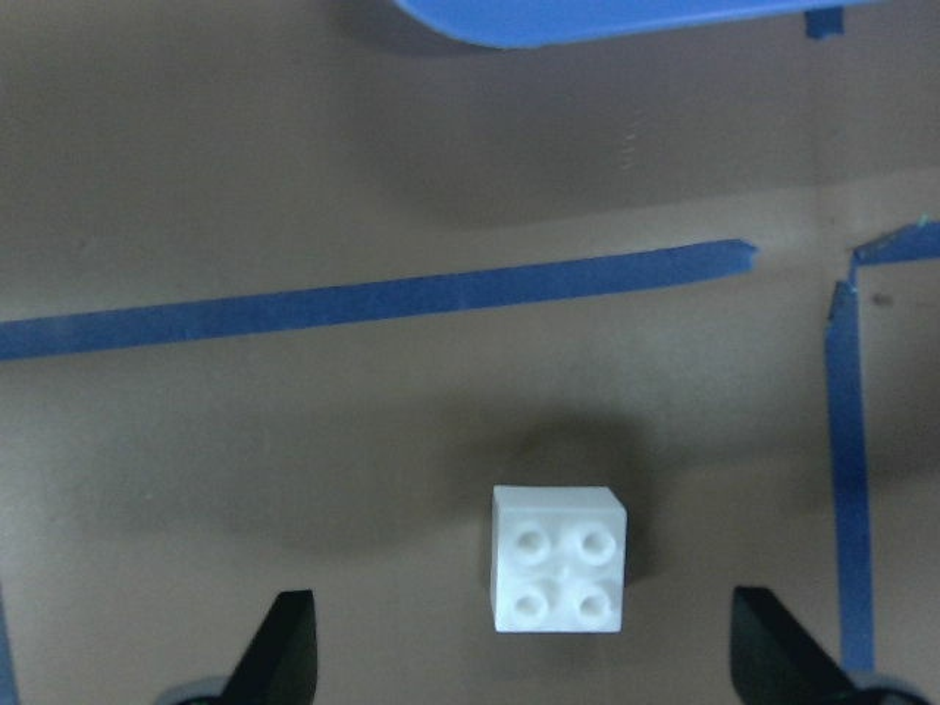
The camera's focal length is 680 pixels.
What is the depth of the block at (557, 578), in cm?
17.1
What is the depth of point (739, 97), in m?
0.181
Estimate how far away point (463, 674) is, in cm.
19.5
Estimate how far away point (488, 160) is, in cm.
18.0
